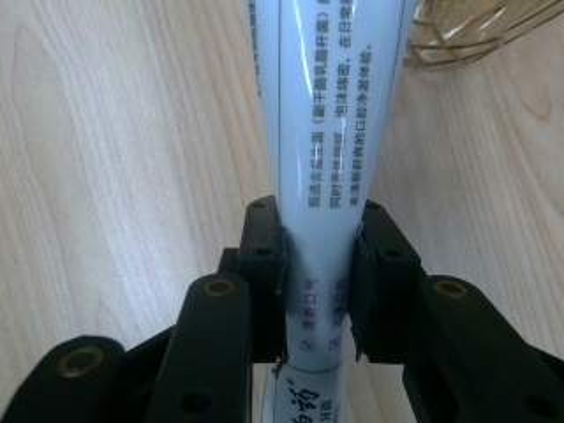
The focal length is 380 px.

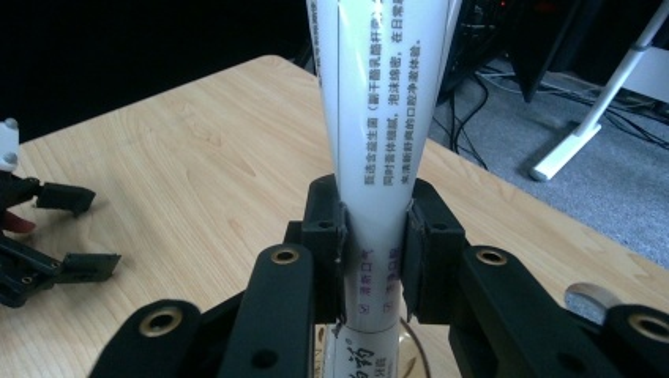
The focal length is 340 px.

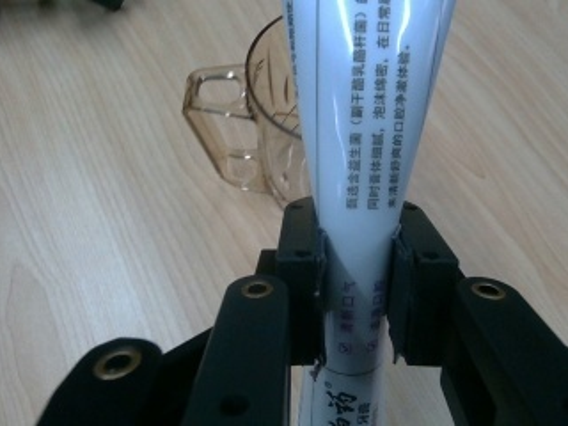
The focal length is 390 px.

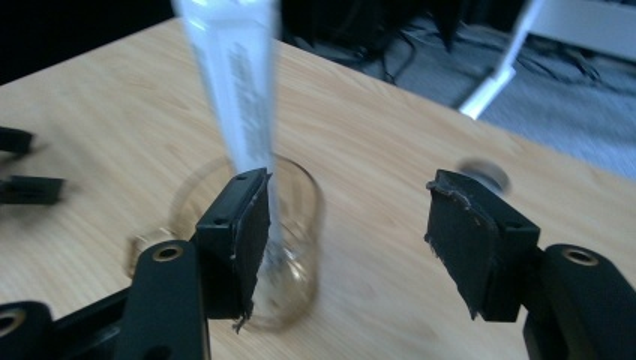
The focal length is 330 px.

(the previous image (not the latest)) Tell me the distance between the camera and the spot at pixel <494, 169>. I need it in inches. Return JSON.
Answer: {"answer_in": 10.1}
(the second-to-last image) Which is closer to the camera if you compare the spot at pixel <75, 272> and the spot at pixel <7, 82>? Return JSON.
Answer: {"answer": "spot at pixel <75, 272>"}
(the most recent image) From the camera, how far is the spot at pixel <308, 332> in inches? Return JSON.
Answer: {"answer_in": 8.8}
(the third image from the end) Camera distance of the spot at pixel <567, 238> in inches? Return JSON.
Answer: {"answer_in": 12.8}
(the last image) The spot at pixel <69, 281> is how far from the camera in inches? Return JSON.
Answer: {"answer_in": 9.9}
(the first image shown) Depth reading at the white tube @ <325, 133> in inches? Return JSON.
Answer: {"answer_in": 2.6}
